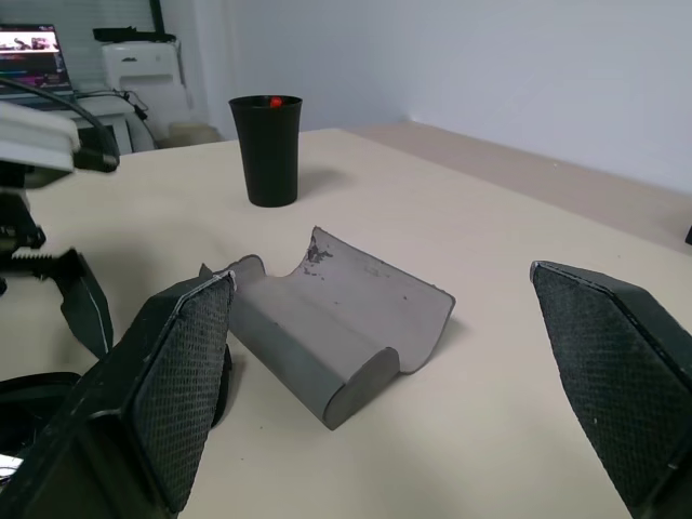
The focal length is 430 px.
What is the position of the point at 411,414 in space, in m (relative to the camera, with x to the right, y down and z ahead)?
(0.038, 0.088, 0.233)

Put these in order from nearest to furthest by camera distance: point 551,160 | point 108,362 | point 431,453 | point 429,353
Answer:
point 108,362 → point 431,453 → point 429,353 → point 551,160

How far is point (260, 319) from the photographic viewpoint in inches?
10.70

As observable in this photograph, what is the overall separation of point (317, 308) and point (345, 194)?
269 mm

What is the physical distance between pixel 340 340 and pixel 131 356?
0.691 feet

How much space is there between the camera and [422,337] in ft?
0.925

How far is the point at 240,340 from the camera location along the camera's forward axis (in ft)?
0.944

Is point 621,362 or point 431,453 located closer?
point 621,362

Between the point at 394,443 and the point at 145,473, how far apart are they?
0.178 meters

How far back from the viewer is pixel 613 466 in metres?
0.071

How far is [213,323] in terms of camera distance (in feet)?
0.279

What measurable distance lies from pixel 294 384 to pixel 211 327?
171mm

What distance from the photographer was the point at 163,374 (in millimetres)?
64

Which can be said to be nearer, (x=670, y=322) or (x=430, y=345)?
(x=670, y=322)

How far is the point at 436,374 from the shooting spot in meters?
0.259

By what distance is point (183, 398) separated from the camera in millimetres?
69

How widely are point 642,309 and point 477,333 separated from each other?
22.9cm

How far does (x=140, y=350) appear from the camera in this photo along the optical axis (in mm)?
63

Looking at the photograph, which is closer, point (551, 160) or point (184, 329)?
point (184, 329)

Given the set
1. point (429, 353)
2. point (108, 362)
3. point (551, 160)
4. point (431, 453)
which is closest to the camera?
point (108, 362)

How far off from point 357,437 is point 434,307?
4.10 inches

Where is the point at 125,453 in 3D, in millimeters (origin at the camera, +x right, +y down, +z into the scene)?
(-30, 27, 57)

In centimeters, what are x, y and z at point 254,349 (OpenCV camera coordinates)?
(-5.8, 6.1, 27.6)
